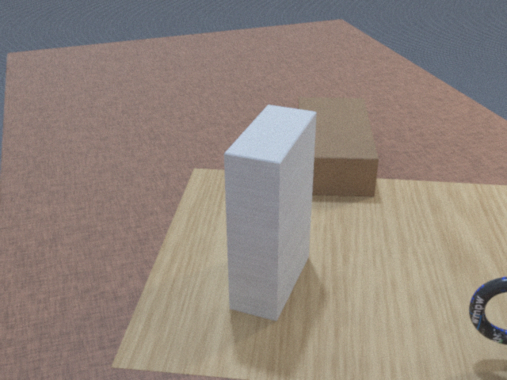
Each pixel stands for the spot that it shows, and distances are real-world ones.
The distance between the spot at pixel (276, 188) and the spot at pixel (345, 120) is 0.275 m.
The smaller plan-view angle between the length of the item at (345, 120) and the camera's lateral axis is 86 deg.
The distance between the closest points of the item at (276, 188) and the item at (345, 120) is 0.090 m.
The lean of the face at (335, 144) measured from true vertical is 90 deg.
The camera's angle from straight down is 59 deg.
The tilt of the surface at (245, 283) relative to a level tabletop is 90 deg.
